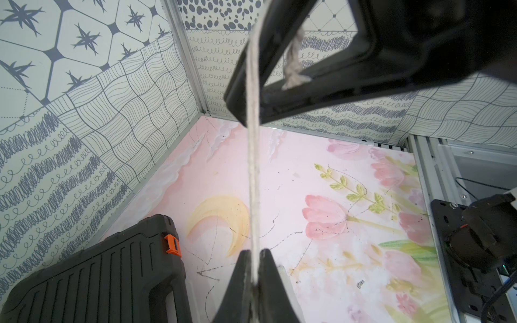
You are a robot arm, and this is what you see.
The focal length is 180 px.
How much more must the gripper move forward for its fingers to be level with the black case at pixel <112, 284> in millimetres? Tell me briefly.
Approx. 119 mm.
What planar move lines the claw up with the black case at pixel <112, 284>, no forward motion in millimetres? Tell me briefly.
The move is 240 mm left and 228 mm down.
